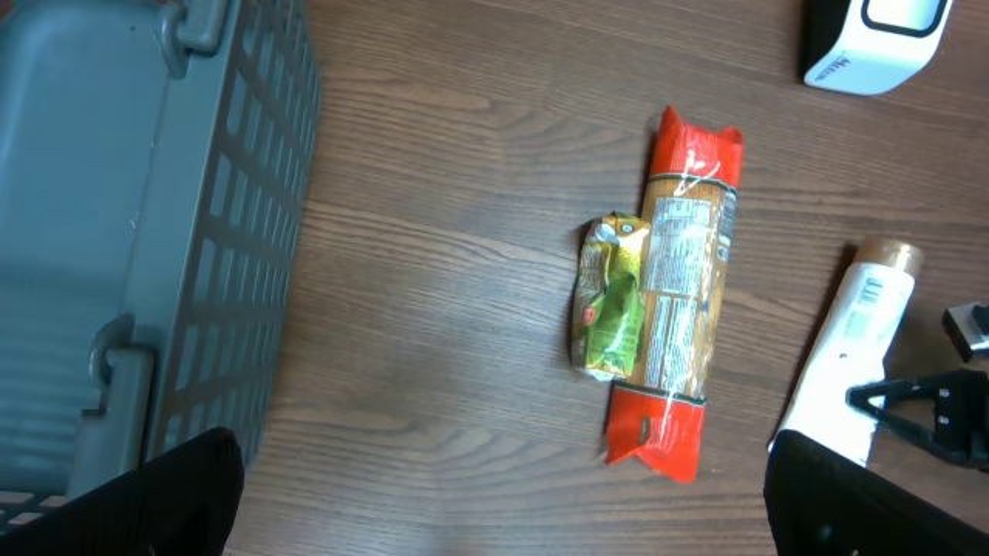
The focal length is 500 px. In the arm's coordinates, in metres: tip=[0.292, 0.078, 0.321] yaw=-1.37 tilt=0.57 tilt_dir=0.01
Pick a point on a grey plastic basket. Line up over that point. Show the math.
Grey plastic basket: pixel (193, 61)
Where the gripper would land: (446, 359)
Error right in the picture ≈ -0.104 m
Error up in the picture ≈ 0.122 m
Picture right, in the arm's axes = (cos(yaw), sin(yaw)) = (cos(-1.37), sin(-1.37)) = (0.199, -0.980)
Picture up, in the arm's axes = (-sin(yaw), cos(yaw)) = (0.980, 0.199)
Move = error right · picture right + error up · picture up = -0.104 · (0.199, -0.980) + 0.122 · (0.980, 0.199) = (0.099, 0.126) m
Target = tip + move = (0.292, 0.078) + (0.099, 0.126) = (0.391, 0.204) m
Length of the move = √(0.099² + 0.126²) = 0.160 m
Lined up before moving (within 0.02 m)? 0.160 ≥ 0.02, so no
